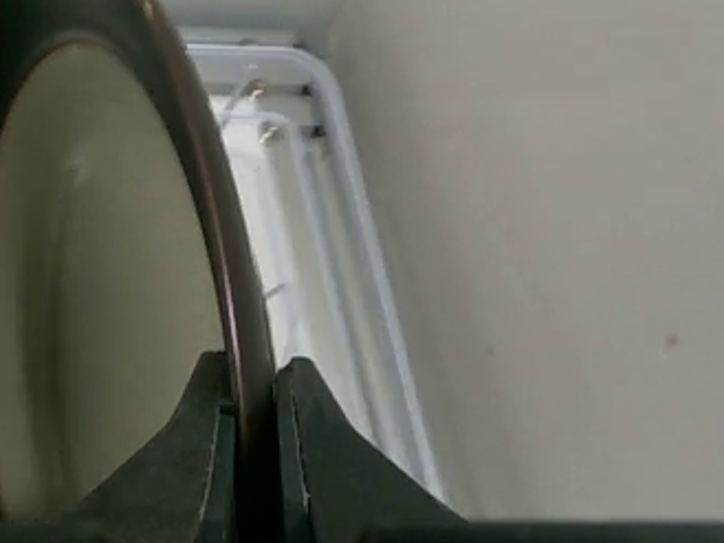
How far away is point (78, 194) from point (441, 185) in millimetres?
289

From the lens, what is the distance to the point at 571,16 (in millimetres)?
391

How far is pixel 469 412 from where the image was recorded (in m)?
0.477

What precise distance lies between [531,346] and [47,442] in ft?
0.849

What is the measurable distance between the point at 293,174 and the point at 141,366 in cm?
29.9

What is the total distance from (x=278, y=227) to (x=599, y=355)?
0.174m

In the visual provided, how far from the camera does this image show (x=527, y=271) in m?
0.431

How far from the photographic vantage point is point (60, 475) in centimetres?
23.4

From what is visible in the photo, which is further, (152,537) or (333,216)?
(333,216)

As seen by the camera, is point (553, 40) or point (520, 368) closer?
point (553, 40)

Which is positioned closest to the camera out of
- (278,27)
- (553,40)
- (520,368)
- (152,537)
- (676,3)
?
(152,537)

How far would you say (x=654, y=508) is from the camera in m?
0.378

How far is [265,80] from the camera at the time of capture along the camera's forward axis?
511 millimetres

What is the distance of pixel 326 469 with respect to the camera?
3.70 inches

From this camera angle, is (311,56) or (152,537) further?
(311,56)

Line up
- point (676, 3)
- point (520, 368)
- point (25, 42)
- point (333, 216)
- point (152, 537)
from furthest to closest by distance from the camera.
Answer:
point (333, 216)
point (520, 368)
point (676, 3)
point (25, 42)
point (152, 537)

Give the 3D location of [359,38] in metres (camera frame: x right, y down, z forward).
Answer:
(-0.002, -0.145, 0.538)

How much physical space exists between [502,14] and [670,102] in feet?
0.358

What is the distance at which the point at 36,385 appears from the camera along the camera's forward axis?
0.241m

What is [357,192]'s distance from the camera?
49.9 cm

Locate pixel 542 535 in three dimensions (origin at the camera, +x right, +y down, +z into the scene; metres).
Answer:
(0.007, 0.010, 0.035)

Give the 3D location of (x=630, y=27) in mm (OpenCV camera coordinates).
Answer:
(109, -100, 364)

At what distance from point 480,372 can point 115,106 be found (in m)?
0.310
